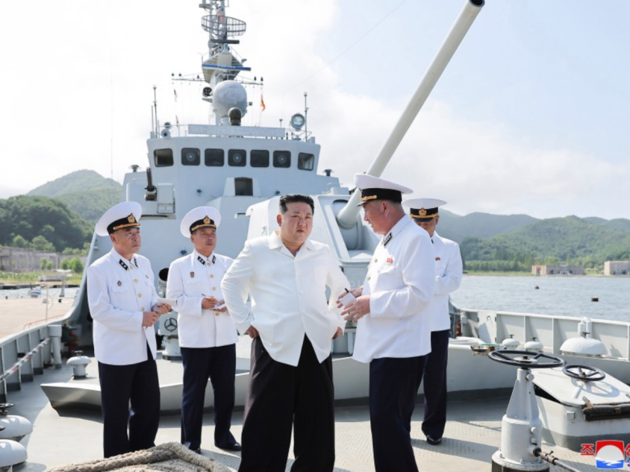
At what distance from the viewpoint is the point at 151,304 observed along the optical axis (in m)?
3.36

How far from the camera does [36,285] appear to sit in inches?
2347

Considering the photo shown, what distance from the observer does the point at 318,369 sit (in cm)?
271

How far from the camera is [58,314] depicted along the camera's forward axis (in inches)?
770

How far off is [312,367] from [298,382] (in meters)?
0.10

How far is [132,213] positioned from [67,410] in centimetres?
240

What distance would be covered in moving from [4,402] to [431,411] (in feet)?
11.5

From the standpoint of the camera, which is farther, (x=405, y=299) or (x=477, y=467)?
(x=477, y=467)

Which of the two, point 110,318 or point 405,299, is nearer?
point 405,299

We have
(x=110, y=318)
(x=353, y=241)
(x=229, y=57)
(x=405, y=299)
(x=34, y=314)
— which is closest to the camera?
(x=405, y=299)

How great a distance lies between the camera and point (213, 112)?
41.7ft

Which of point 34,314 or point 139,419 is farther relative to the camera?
point 34,314

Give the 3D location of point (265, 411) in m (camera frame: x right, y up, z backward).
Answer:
(-0.22, -0.79, -2.67)

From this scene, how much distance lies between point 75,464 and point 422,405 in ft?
9.71

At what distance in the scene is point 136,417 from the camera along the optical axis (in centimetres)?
317

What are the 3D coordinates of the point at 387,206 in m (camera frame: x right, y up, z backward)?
(0.34, 0.14, -2.79)

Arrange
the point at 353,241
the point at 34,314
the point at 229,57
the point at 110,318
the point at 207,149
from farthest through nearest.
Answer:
1. the point at 34,314
2. the point at 229,57
3. the point at 207,149
4. the point at 353,241
5. the point at 110,318

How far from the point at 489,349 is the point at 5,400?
13.0 ft

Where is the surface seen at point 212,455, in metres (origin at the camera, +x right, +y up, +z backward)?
(-0.63, -1.35, -3.63)

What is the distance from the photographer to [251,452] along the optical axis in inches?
106

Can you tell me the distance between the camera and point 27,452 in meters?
3.73

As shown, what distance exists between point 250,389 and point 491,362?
2.65 m

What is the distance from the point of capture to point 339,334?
2.87 m
